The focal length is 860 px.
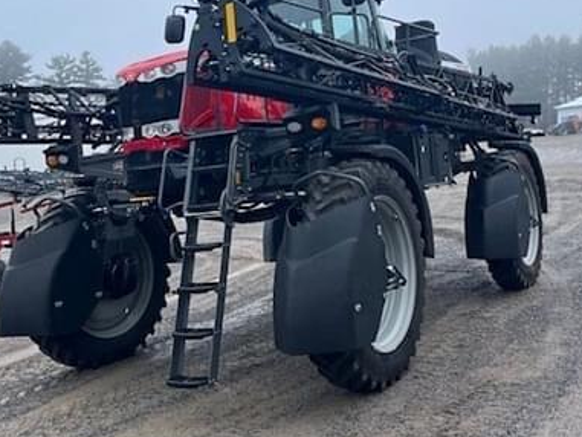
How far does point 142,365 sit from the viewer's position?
6769 millimetres

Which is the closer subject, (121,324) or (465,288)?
(121,324)

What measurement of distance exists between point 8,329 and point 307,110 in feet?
8.49

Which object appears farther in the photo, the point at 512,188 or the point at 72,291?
the point at 512,188

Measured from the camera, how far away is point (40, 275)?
6.08 meters

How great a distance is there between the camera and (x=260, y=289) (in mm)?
10219

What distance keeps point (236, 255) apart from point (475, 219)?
568 centimetres

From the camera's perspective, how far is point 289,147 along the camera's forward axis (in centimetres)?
609

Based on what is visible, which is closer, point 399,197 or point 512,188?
point 399,197

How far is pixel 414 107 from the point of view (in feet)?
23.3

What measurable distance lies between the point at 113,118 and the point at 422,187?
2754 mm

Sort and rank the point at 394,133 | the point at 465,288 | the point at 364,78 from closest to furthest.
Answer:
the point at 364,78, the point at 394,133, the point at 465,288

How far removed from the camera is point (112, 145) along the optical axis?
769 centimetres

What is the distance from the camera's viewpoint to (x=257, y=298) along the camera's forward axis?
9.61 m

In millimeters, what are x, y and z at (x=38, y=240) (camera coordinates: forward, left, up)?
(6213, 1820, -158)

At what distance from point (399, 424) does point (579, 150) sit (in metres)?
48.6

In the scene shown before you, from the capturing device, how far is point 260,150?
6.10 meters

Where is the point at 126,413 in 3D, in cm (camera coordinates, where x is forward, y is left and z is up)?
(562, 106, -125)

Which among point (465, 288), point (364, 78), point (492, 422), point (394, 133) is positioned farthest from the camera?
point (465, 288)

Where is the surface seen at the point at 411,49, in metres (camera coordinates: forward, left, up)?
(8.27, -1.17, 1.64)

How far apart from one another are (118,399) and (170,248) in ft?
5.25

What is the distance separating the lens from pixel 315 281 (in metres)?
4.94

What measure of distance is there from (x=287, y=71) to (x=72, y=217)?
2052mm
